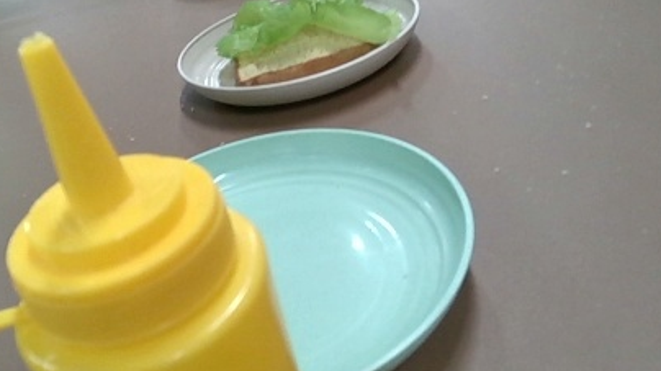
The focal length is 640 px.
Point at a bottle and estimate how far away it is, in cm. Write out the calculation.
Position in the image: (152, 335)
Endpoints: (25, 360), (270, 288)
Size in the image = sqrt((270 - 25)^2 + (360 - 288)^2) = 255 px
Actual size ≈ 3.9 cm
Distance = focal length * actual size / size in the image = 640 * 3.9 / 255 = 9.8 cm
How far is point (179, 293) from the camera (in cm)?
9.1
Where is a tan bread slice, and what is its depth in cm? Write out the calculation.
Position in the image: (316, 49)
Endpoints: (236, 75), (349, 38)
Size in the image = sqrt((349 - 236)^2 + (75 - 38)^2) = 119 px
Actual size ≈ 9.0 cm
Distance = focal length * actual size / size in the image = 640 * 9.0 / 119 = 48.4 cm
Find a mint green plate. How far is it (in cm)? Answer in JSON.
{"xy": [364, 221], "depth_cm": 31.9}
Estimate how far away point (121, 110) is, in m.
0.54
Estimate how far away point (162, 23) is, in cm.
71.9
